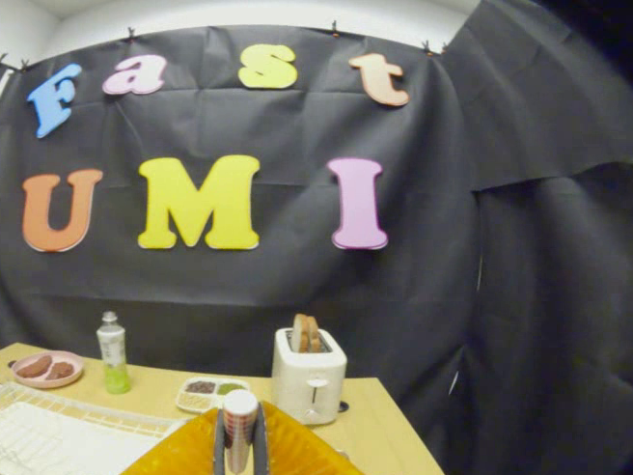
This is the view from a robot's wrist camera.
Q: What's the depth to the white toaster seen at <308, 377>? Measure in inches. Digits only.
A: 19.6
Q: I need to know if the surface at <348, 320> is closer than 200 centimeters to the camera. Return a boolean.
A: True
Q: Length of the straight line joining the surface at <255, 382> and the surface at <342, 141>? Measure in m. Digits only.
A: 0.828
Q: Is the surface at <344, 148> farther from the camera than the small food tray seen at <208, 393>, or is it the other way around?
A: surface at <344, 148>
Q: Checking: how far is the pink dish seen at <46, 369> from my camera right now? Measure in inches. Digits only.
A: 18.7
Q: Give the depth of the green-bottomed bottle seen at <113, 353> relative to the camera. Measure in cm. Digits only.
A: 51.0
